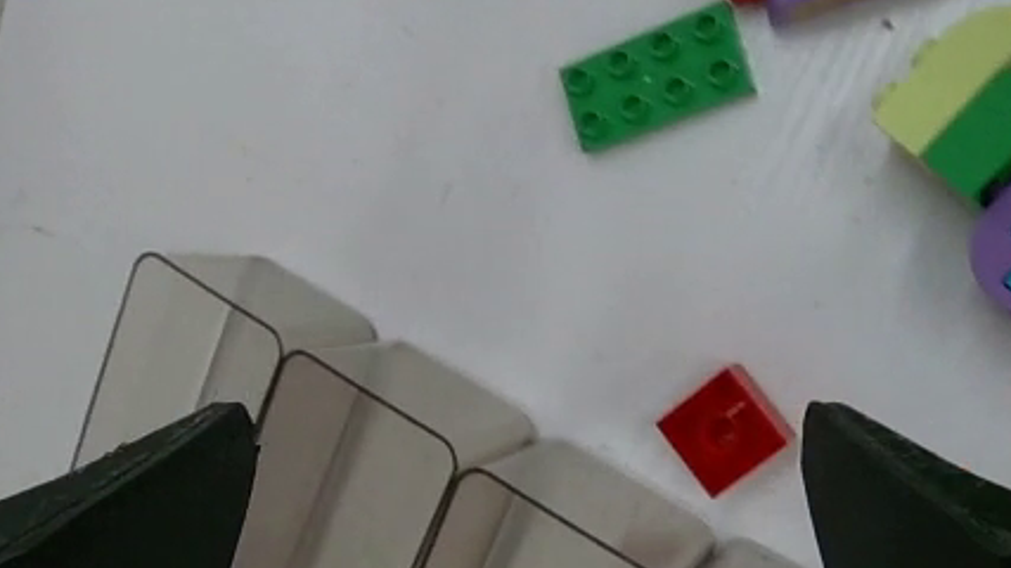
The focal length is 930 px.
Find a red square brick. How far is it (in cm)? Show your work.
Location: (723, 429)
Edges: (682, 463), (766, 397)
Apparent size = √((766 - 682)² + (463 - 397)²) = 107 px
True size ≈ 3.6 cm
Distance = focal length · true size / apparent size = 930 · 3.6 / 107 = 31.3 cm
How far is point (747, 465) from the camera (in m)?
0.299
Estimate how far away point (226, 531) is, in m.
0.140
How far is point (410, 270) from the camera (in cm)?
37.0
